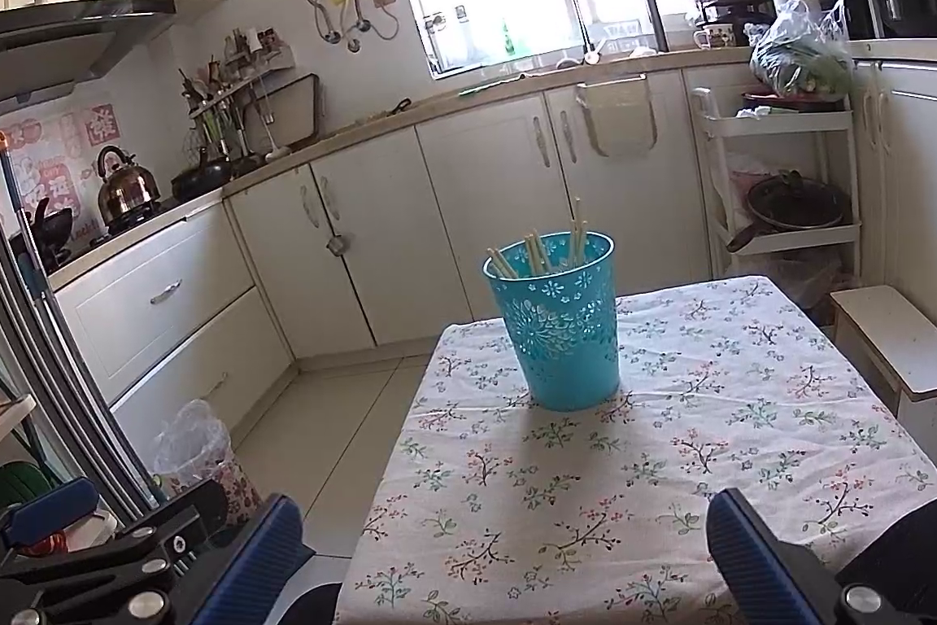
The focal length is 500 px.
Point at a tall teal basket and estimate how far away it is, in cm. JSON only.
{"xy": [561, 318], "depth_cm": 46.4}
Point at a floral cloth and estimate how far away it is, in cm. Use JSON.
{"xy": [529, 543], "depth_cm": 37.9}
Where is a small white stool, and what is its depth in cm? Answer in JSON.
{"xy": [904, 359], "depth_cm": 65.0}
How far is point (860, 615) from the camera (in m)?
0.061
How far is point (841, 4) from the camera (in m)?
0.676
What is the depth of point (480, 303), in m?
1.538
